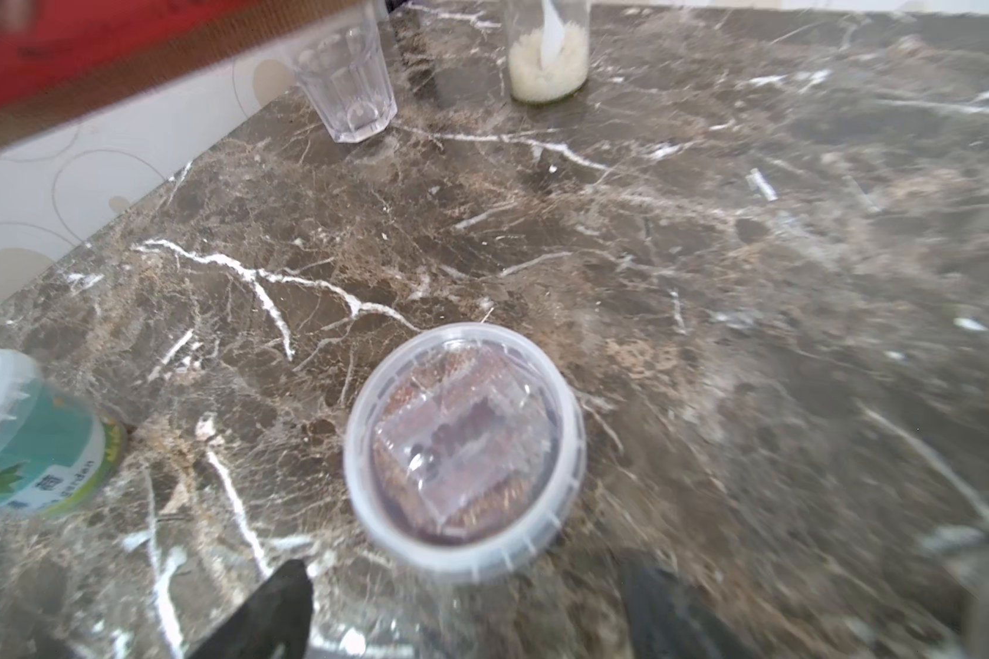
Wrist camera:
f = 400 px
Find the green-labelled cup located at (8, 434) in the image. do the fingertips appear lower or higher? Lower.
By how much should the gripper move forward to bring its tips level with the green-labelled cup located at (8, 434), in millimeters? 75mm.
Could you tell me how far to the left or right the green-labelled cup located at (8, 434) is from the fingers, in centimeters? Left 20.2cm.
